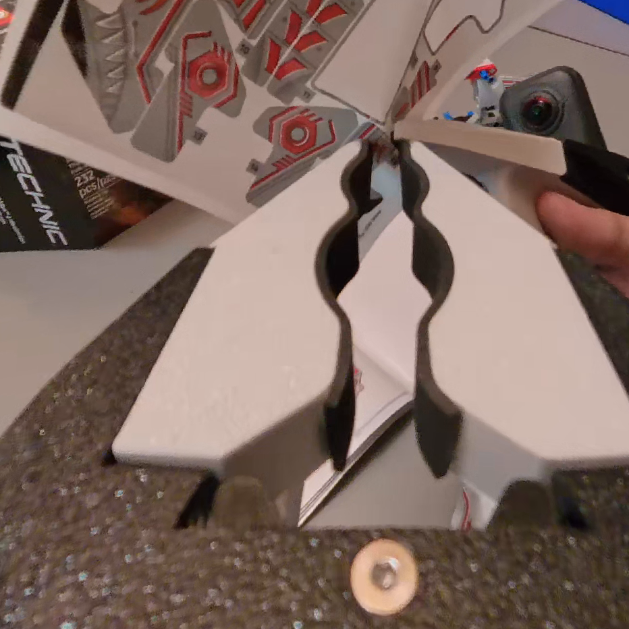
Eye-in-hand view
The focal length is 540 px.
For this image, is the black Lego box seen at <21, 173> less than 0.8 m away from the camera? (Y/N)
Y
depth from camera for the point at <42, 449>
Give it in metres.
0.074 m
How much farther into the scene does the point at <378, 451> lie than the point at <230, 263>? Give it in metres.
0.205 m
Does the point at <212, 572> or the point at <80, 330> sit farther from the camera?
the point at <80, 330>
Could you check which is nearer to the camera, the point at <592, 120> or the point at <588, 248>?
the point at <588, 248>
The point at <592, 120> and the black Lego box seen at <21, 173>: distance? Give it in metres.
0.335 m
